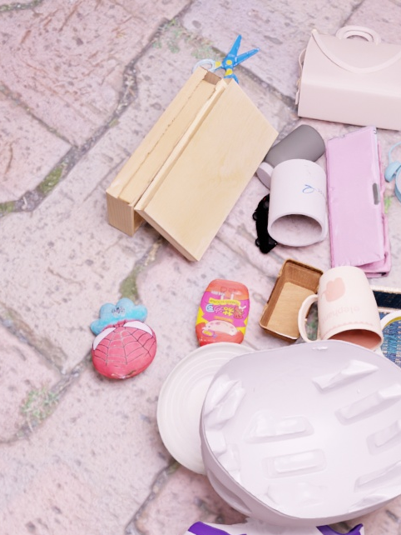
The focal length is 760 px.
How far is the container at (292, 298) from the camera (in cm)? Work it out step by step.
Endpoints: (304, 263), (276, 336)
Real span ≈ 11.3 cm
Apparent span = √((304 − 276)² + (336 − 263)²) = 78 px
Distance from the camera = focal length × real span ÷ apparent span = 760 × 11.3 ÷ 78 = 110.1 cm
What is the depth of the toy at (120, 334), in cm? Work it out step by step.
Endpoints: (123, 298), (123, 379)
Real span ≈ 11.5 cm
Apparent span = 379 − 298 = 81 px
Distance from the camera = focal length × real span ÷ apparent span = 760 × 11.5 ÷ 81 = 107.9 cm
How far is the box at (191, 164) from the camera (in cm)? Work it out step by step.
Endpoints: (228, 79), (130, 236)
Real span ≈ 27.4 cm
Apparent span = √((228 − 130)² + (236 − 79)²) = 185 px
Distance from the camera = focal length × real span ÷ apparent span = 760 × 27.4 ÷ 185 = 112.6 cm
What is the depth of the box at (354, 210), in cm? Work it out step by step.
Endpoints: (360, 128), (368, 276)
Real span ≈ 22.4 cm
Apparent span = √((368 − 360)² + (276 − 128)²) = 148 px
Distance from the camera = focal length × real span ÷ apparent span = 760 × 22.4 ÷ 148 = 115.0 cm
